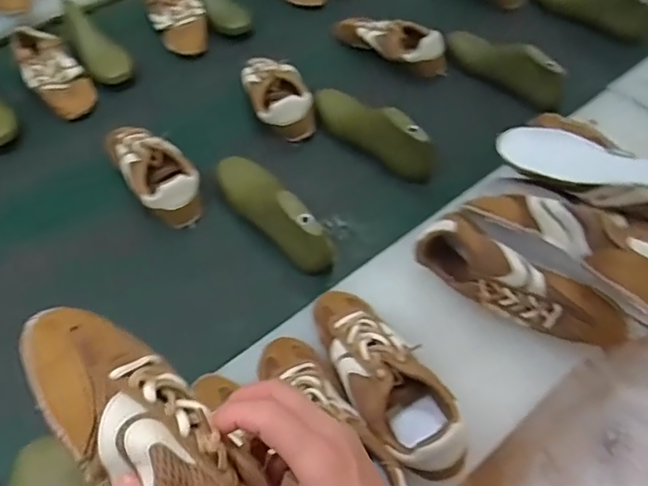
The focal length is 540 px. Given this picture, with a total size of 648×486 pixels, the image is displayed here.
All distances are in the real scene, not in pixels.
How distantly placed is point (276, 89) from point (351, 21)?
0.851ft

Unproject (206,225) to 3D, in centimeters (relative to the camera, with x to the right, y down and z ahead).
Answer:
(-16.6, -2.4, 75.6)

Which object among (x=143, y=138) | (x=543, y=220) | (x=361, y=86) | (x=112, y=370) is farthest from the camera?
(x=361, y=86)

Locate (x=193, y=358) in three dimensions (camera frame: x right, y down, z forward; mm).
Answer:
(-164, 145, 676)

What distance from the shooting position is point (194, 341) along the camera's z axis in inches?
26.81

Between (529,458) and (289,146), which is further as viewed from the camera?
(289,146)

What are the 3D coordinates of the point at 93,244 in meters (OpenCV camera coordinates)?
(-0.328, 0.002, 0.761)

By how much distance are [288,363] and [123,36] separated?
804 mm

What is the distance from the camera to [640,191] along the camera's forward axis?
581 mm

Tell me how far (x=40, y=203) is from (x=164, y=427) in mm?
658

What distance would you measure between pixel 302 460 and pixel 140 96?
0.82m

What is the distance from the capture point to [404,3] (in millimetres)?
1192

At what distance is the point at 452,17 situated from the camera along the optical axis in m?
1.16

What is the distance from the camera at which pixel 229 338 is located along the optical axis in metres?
0.69

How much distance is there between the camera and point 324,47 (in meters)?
1.09

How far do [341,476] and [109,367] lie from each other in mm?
137

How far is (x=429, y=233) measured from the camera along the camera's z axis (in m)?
0.61

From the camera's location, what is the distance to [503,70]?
92.4 centimetres

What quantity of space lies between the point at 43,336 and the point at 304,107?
1.999 feet

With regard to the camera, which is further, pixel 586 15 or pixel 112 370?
pixel 586 15

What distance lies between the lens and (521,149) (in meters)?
0.66

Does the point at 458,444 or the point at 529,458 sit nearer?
the point at 458,444

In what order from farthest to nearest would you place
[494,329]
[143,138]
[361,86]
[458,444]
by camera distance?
[361,86] → [143,138] → [494,329] → [458,444]
